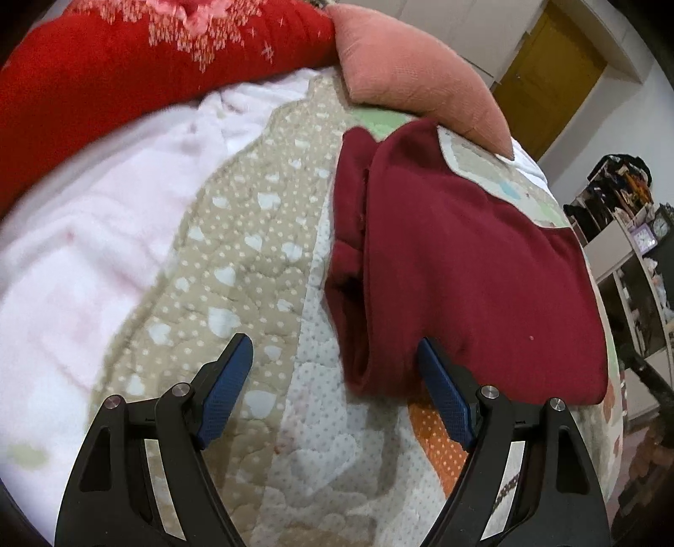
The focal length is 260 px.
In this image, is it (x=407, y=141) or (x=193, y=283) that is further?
(x=407, y=141)

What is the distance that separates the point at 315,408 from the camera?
11.9cm

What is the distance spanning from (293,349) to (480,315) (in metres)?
0.114

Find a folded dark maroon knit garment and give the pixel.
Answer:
(463, 269)

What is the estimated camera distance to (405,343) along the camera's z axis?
11.6 cm

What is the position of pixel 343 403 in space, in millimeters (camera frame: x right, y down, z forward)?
(5, 67, 125)

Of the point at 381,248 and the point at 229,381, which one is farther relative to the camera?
the point at 381,248

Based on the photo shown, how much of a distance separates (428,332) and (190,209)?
0.531 ft

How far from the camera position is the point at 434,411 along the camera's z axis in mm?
133

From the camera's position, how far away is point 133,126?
0.176 meters

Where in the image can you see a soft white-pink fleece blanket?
(84, 235)

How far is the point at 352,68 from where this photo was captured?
30.8cm

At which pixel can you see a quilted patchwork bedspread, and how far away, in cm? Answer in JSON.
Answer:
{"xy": [253, 269], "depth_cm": 15.1}

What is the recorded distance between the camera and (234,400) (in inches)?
3.49

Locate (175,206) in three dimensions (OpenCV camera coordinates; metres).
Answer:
(-0.117, -0.051, 0.161)

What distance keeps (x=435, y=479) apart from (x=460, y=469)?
0.019 metres

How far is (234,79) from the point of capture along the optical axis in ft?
0.859

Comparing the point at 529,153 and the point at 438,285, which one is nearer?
the point at 438,285

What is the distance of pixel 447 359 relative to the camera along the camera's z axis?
9.3 cm

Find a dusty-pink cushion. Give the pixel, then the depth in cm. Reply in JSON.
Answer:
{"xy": [413, 80], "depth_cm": 30.2}
